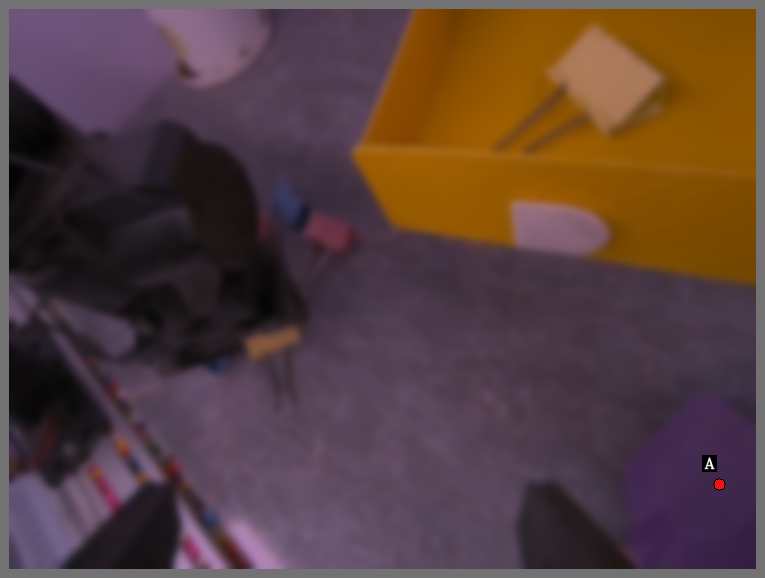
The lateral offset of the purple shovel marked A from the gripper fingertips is 22 centimetres right.
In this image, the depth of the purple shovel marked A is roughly 27 centimetres.
